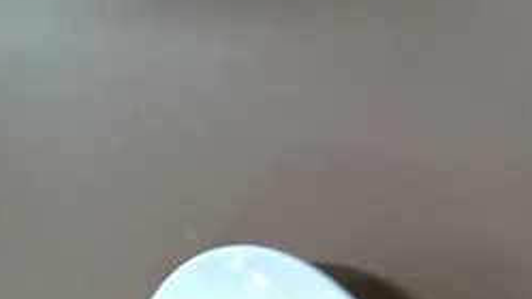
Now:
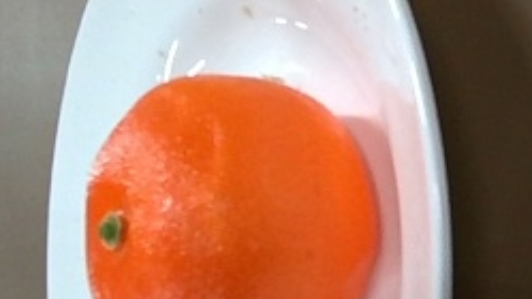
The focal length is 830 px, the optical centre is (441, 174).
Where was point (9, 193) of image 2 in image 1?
out of view
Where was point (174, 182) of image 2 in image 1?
out of view
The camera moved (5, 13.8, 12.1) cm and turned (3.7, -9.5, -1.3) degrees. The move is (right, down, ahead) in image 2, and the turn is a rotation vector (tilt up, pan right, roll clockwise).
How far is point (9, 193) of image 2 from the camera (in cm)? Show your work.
In image 1: out of view, so can't triangulate
Depth ≈ 48.8 cm
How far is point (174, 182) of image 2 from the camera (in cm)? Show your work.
In image 1: out of view, so can't triangulate
Depth ≈ 17.6 cm
